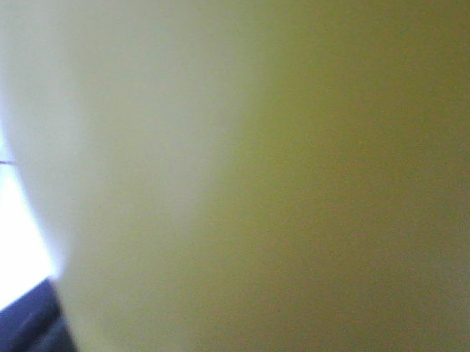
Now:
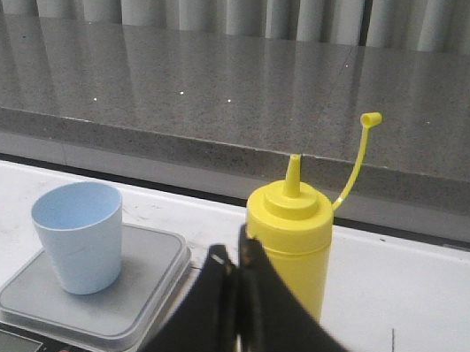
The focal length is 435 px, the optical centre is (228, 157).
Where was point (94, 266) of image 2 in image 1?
out of view
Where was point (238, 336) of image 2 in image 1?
on the gripper
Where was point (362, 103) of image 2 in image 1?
out of view
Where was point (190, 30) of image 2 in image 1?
out of view
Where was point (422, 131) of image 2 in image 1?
out of view
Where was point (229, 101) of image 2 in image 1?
out of view
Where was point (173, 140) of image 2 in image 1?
out of view
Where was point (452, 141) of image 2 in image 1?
out of view
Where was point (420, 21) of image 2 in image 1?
out of view
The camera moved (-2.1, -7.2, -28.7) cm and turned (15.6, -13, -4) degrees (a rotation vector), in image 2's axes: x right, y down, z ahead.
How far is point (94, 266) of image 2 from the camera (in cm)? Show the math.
Same point in image 1: out of view, so can't triangulate
Depth by eye ≈ 38.1 cm
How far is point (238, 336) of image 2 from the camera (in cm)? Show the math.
Same point in image 1: it moves with the camera, so can't triangulate
Depth by eye ≈ 9.9 cm
